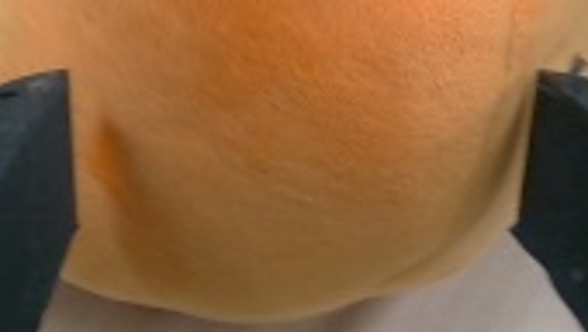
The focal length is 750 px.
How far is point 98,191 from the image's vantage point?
104 mm

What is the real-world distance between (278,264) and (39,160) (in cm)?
3.3

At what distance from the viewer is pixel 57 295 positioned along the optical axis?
16.7 cm

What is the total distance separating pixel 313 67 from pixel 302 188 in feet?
0.050

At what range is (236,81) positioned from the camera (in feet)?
0.287

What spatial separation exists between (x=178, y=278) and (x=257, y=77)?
3.5cm

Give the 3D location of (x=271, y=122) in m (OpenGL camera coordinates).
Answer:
(-0.003, 0.005, -0.089)

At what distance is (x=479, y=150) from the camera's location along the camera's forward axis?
0.097 m

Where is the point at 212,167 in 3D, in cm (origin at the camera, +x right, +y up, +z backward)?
(-1.0, 0.0, -9.3)

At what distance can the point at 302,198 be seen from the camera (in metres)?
0.093

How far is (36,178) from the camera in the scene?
0.272ft

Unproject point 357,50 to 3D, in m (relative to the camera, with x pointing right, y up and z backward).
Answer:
(0.007, 0.013, -0.085)

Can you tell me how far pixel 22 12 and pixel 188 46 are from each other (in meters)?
0.026

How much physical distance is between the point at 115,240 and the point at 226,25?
0.040 meters

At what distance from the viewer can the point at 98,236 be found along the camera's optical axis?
110mm

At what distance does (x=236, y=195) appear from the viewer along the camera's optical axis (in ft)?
0.308

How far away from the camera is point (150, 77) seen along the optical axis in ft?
0.299
